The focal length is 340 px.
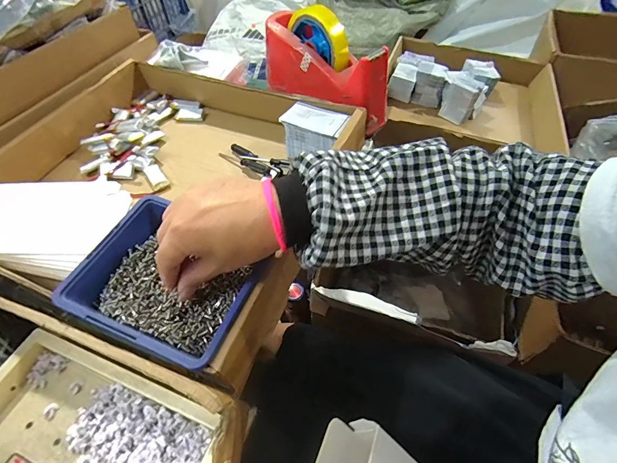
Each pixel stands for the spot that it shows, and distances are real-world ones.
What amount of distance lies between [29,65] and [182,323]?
0.411 m

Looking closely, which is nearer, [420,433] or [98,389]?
[98,389]

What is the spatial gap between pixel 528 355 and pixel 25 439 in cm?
75.8

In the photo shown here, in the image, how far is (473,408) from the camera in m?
0.367

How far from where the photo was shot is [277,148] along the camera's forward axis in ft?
1.499

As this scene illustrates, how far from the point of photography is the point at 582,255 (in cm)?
22.1

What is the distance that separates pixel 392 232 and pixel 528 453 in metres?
0.248

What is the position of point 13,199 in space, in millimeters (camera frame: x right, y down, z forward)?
(-319, -34, 367)

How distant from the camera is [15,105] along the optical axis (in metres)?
0.426

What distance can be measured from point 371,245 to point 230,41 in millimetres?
1163

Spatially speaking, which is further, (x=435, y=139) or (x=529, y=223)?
(x=435, y=139)

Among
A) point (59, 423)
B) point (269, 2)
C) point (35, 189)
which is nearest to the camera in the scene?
point (59, 423)

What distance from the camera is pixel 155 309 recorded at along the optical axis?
28.4cm

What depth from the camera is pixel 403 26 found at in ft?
3.908

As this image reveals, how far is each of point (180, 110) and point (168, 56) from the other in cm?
7.9

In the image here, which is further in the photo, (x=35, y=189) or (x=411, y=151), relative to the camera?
(x=35, y=189)

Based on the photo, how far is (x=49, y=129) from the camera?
439 millimetres

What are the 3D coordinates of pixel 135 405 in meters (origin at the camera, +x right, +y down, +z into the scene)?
(-0.131, 0.132, 0.258)

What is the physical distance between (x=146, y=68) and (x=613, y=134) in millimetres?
881

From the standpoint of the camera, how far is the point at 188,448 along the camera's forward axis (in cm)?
24.4

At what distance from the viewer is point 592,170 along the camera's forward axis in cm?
22.6

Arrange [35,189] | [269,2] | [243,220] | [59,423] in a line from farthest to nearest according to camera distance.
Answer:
[269,2]
[35,189]
[59,423]
[243,220]

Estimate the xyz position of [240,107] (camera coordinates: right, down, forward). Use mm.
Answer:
(-98, -179, 490)
